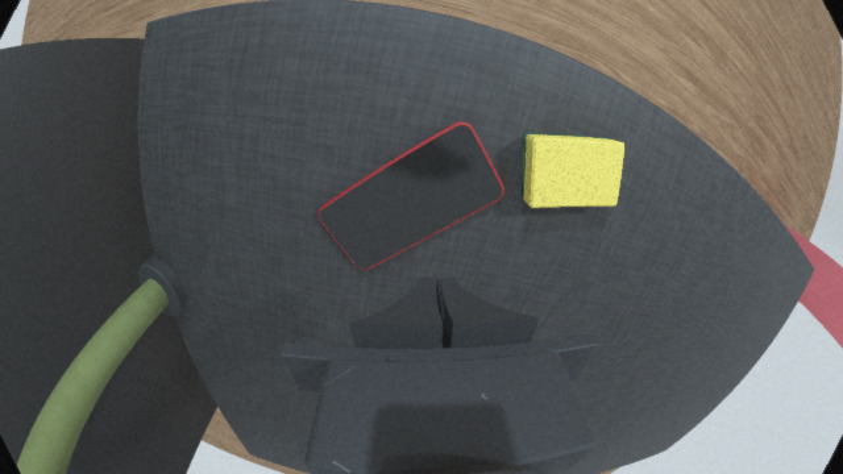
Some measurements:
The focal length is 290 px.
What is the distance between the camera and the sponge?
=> 20.2 cm.
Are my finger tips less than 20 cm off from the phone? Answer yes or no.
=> Yes.
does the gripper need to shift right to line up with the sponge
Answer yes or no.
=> Yes.
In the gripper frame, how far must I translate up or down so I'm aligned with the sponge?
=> Up: 3.6 cm.
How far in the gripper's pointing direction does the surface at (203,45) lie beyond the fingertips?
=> 13.3 cm.
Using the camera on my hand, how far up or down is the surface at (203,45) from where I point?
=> Up: 16.2 cm.
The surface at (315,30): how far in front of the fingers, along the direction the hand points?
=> 12.8 cm.
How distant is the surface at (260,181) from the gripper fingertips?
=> 20.0 cm.
